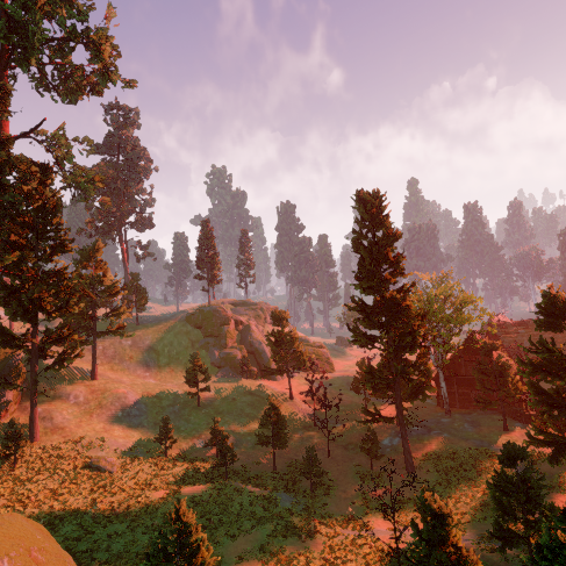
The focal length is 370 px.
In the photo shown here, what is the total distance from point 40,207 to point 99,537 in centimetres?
2609

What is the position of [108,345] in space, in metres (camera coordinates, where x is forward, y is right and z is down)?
(54.83, -25.61, 9.13)

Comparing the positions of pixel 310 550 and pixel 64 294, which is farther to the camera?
pixel 64 294

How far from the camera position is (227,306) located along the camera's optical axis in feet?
234

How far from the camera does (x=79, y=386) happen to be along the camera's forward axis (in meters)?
42.1

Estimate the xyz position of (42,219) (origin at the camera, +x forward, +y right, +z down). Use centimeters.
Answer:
(3376, -2194, -587)

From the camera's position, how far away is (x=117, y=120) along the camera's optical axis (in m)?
71.1

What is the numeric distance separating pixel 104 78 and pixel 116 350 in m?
35.3

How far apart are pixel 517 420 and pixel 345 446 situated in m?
17.7

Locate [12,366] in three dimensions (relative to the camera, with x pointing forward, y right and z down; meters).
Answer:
(35.60, -25.78, 7.91)

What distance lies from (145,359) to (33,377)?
21563mm

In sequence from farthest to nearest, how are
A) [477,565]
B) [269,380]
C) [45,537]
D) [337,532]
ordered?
[269,380]
[337,532]
[45,537]
[477,565]

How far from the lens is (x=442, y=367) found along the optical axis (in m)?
41.8

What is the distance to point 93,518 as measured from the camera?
22124 millimetres

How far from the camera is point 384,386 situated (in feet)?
112

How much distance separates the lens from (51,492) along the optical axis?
2504 cm

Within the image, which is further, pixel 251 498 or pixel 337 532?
pixel 251 498

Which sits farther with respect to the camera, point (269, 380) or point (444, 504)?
point (269, 380)

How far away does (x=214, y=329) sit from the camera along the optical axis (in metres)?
57.7

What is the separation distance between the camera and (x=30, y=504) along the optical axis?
23154 millimetres

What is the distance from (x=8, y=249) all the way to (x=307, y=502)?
31406 millimetres

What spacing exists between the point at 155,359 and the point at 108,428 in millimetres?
17823

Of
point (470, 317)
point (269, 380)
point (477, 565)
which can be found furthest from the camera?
point (269, 380)
